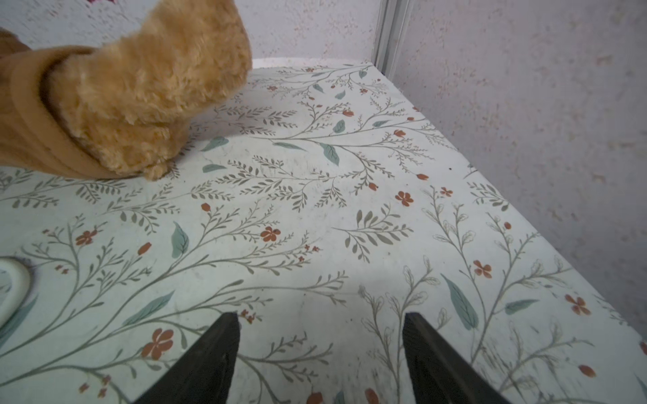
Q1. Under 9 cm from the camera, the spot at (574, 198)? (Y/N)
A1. N

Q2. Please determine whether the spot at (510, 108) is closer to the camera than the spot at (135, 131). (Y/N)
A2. N

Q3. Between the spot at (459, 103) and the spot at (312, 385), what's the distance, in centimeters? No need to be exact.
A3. roughly 37 cm

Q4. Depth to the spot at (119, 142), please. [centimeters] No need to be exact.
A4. 18 cm.

